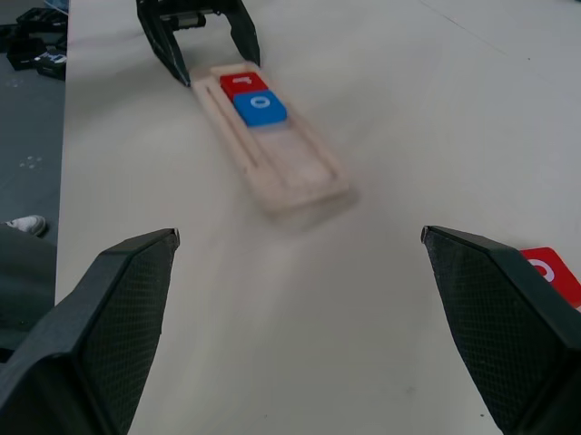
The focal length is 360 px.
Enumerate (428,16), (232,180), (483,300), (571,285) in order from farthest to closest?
(428,16) > (232,180) > (571,285) > (483,300)

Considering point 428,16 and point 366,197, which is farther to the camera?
point 428,16

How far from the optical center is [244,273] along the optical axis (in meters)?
0.196

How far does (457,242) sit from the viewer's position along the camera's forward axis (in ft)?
0.282

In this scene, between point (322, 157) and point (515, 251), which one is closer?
point (515, 251)

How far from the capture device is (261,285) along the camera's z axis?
0.623 ft

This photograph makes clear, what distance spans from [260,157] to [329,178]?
0.165ft

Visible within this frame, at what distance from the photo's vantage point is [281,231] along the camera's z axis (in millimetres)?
210

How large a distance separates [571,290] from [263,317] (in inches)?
5.82

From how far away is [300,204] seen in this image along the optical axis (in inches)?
8.71

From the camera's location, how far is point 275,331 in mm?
173

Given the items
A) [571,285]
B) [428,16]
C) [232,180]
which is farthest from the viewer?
[428,16]

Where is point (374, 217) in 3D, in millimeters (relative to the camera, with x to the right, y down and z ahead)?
(54, 0, 216)

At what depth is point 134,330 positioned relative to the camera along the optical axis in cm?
7.1

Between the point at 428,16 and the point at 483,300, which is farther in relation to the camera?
the point at 428,16

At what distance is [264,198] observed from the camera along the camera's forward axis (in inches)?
8.90

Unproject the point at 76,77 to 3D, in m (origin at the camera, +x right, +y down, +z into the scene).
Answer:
(-0.196, -0.132, 0.335)

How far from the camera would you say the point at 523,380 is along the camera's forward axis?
0.062m

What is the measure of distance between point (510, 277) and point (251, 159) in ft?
0.652

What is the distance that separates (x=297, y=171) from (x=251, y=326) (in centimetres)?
10.8

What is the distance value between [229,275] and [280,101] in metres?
0.153

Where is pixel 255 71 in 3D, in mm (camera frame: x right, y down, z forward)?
(-25, -128, 313)

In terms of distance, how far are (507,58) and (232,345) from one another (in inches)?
14.48
